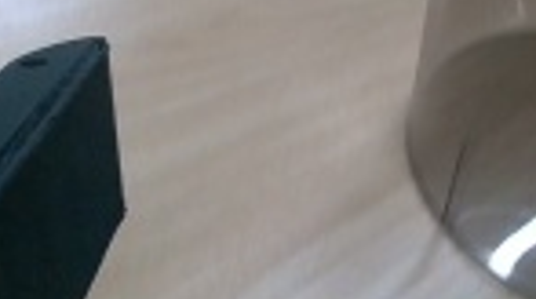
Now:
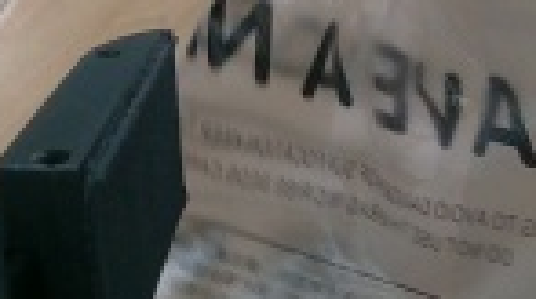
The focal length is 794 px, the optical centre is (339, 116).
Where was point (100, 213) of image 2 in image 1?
on the gripper
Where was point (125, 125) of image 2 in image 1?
on the gripper
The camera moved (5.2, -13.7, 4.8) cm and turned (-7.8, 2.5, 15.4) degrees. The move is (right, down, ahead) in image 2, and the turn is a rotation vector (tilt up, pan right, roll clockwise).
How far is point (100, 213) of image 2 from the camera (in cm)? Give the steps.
In image 1: it moves with the camera, so can't triangulate
Depth by eye ≈ 7.6 cm
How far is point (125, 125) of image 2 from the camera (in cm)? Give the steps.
In image 1: it moves with the camera, so can't triangulate
Depth by eye ≈ 8.4 cm
